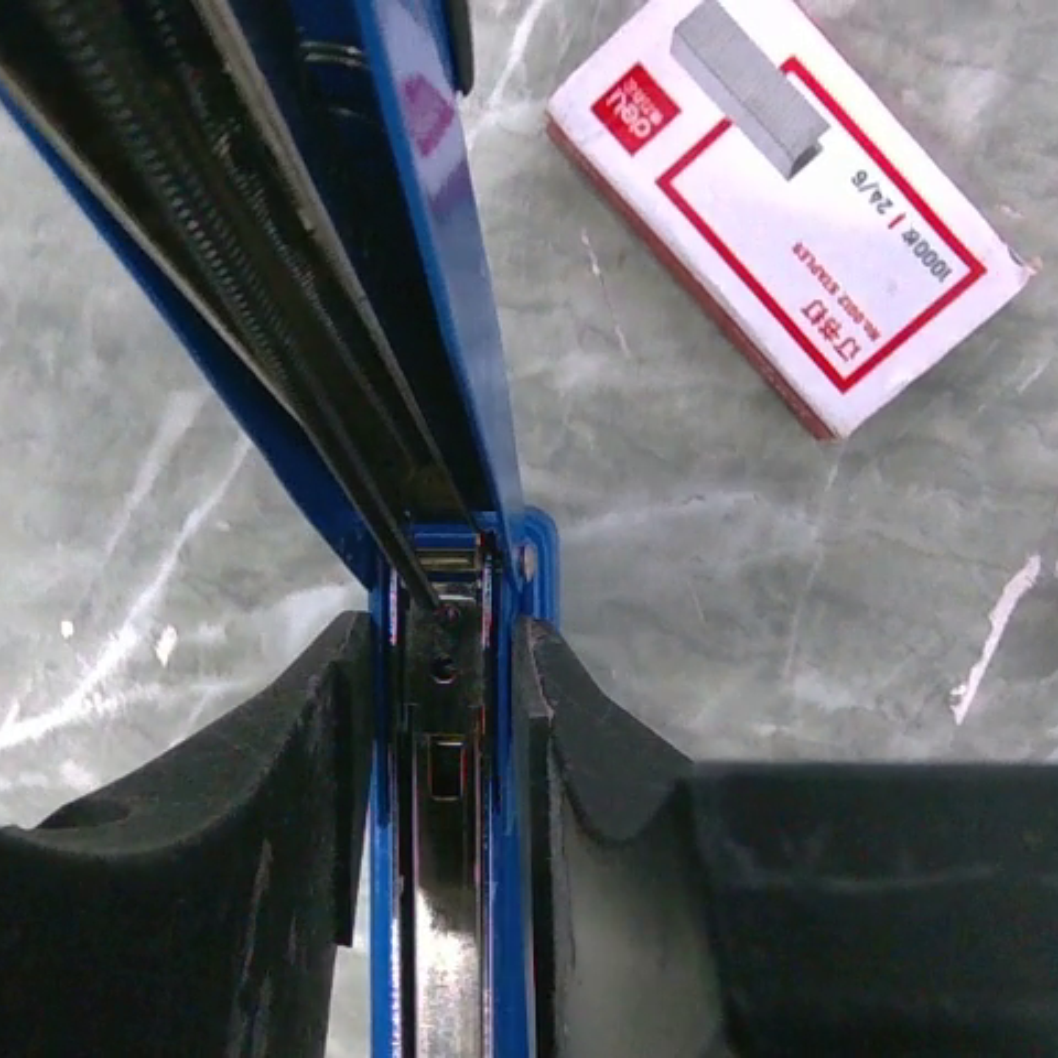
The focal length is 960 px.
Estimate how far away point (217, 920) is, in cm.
6.1
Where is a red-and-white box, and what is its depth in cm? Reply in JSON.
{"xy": [737, 142], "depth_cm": 14.2}
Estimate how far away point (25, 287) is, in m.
0.174
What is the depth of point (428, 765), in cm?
14.4
